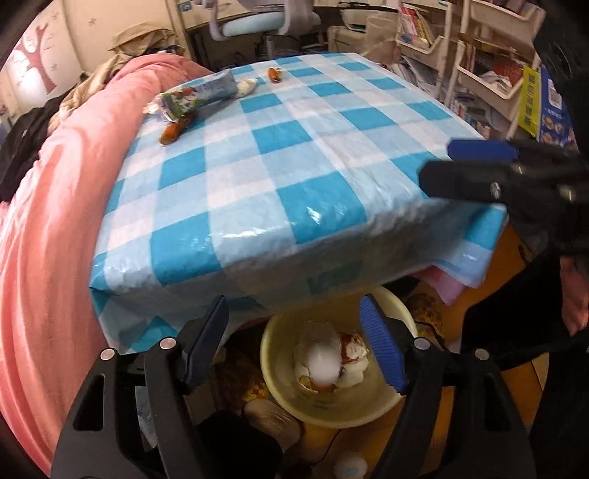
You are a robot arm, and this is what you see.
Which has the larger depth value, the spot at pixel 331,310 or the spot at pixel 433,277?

spot at pixel 331,310

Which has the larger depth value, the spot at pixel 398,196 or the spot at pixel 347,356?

spot at pixel 347,356

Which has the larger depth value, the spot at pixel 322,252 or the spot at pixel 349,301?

spot at pixel 349,301

